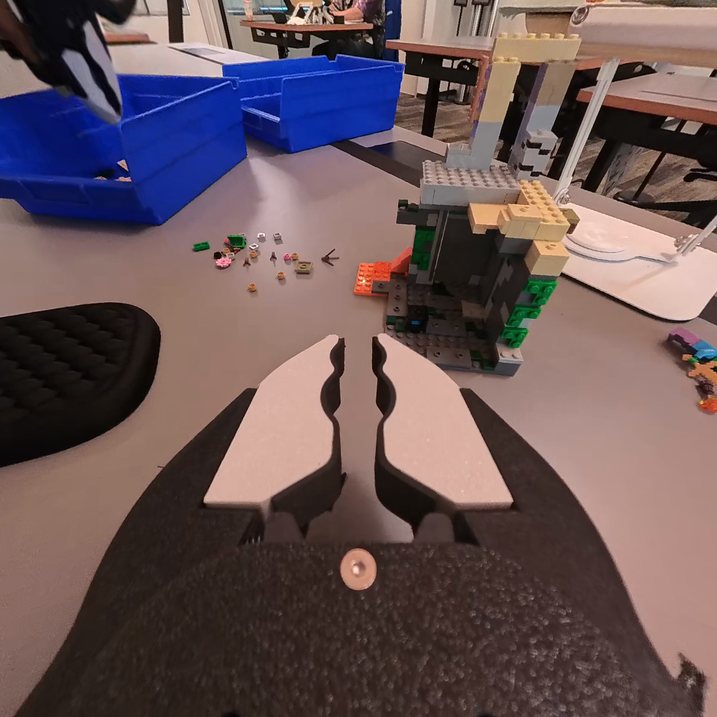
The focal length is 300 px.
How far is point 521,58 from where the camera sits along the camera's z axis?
0.18 m

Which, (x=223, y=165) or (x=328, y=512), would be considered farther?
(x=223, y=165)

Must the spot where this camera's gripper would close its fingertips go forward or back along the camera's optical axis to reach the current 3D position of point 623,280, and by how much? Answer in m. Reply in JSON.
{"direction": "forward", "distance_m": 0.147}

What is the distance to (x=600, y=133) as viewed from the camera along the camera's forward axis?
4.079ft

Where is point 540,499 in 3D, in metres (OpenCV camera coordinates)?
(0.039, 0.030, 0.064)

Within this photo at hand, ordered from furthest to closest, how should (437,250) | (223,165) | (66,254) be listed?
(223,165) > (66,254) > (437,250)

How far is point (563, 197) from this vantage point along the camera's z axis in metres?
0.37

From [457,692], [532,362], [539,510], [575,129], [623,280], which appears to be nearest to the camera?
[457,692]

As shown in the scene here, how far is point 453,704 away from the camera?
1.46 inches

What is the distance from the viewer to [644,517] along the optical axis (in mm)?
159

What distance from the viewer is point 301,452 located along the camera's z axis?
0.07 metres

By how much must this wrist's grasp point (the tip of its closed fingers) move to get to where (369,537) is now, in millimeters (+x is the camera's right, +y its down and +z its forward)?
(5, 100, 9)

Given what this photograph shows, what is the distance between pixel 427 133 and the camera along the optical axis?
2220mm

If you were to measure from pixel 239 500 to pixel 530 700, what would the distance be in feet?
0.18

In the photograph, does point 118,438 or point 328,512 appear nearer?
point 328,512

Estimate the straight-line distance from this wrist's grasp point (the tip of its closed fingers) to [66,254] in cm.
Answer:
37.8

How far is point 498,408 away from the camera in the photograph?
0.20 metres

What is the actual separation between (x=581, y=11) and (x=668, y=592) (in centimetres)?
41.2

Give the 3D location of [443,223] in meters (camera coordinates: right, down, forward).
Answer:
(0.067, -0.107, 0.238)

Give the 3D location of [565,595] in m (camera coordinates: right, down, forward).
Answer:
(0.034, 0.039, 0.050)

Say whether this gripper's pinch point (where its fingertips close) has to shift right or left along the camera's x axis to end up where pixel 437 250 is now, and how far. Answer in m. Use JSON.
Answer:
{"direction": "right", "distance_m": 0.067}

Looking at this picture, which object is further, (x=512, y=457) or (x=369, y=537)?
(x=369, y=537)

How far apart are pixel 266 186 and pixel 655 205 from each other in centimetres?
242.5

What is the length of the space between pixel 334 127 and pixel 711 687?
74.6cm

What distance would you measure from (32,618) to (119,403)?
104 millimetres

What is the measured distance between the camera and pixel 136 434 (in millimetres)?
189

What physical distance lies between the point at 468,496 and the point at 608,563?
0.082 feet
